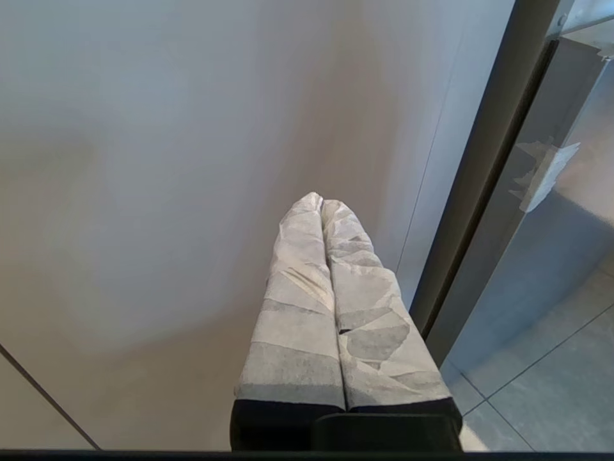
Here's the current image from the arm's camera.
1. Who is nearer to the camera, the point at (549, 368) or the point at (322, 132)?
That would be the point at (322, 132).
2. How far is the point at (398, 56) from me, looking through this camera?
It's 0.377 metres away.
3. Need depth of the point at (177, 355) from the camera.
Around 0.477 metres.
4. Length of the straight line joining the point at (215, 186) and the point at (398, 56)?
roughly 0.199 metres
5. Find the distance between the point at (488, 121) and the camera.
The camera is 0.548 metres from the point at (488, 121).
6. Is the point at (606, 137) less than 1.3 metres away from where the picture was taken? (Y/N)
Y
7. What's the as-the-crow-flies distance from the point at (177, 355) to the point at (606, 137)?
Looks like 0.586 metres.
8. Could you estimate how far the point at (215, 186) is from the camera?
Somewhere near 0.347 metres.
